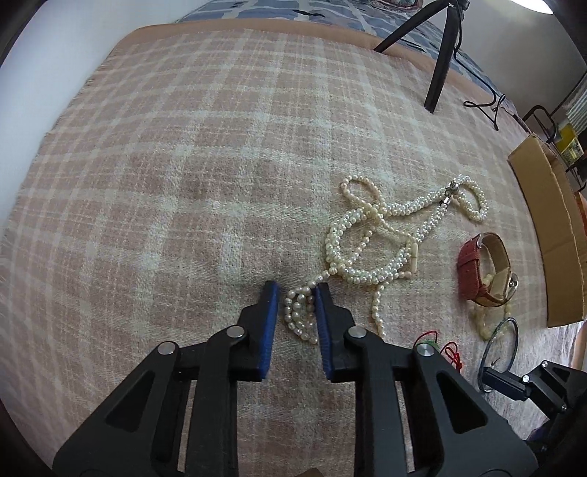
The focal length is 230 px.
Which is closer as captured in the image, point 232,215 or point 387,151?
point 232,215

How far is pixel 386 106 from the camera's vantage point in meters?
0.18

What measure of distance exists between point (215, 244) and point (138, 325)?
2.67 inches

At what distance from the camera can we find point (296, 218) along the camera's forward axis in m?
0.13

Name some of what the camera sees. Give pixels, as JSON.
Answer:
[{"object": "white pearl-bead necklace", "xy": [371, 239]}]

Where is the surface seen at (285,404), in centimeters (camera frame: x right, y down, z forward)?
(-0.5, 9.2, 9.4)

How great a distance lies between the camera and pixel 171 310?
0.339ft

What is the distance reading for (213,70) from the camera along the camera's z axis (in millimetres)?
176

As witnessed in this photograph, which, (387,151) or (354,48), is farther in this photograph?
(354,48)

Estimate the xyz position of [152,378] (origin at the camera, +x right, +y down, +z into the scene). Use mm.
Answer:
(-46, 48, 51)

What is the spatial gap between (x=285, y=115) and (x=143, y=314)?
0.17 m

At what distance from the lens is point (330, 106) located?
0.561 feet

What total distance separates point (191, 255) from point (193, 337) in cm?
4.4

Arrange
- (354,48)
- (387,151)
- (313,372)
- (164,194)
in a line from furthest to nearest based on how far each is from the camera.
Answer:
(354,48) > (387,151) > (164,194) > (313,372)

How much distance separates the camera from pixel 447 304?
4.84 inches

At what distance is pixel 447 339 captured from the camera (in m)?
0.11

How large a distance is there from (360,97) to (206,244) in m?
0.19

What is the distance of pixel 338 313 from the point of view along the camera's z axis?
9.0 cm
